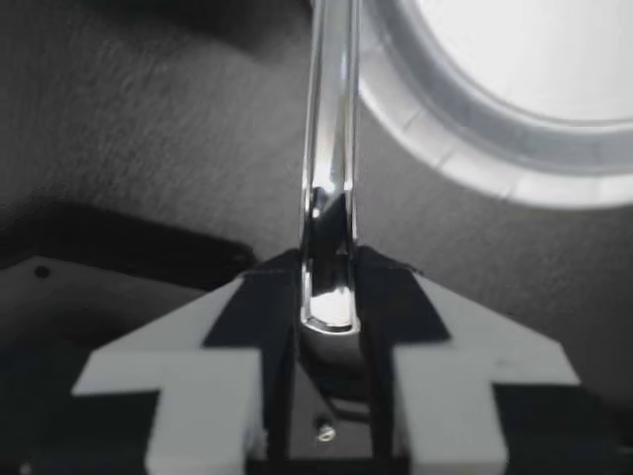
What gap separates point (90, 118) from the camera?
0.670ft

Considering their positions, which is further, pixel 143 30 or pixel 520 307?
pixel 520 307

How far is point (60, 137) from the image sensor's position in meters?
0.21

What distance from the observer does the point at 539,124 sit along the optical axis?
0.758 ft

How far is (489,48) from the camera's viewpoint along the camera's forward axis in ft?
0.69

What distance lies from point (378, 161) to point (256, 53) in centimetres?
5.8

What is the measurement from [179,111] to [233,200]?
3.8 cm

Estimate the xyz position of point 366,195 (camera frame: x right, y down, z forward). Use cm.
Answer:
(1.1, -1.4, 23.7)

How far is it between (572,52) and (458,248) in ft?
0.28

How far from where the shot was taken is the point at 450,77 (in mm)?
215

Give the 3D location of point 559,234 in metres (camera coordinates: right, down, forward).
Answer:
(0.094, 0.000, 0.265)

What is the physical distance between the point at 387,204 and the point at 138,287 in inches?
3.82

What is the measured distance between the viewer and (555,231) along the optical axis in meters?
0.26

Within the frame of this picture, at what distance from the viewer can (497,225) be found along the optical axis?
0.842 feet

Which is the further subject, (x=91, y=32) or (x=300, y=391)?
(x=300, y=391)

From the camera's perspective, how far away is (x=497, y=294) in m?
0.28

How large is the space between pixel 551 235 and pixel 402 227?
0.07 meters

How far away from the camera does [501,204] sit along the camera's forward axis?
9.88 inches

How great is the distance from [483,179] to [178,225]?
114 mm

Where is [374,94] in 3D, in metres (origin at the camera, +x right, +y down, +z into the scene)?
(0.013, -0.046, 0.210)
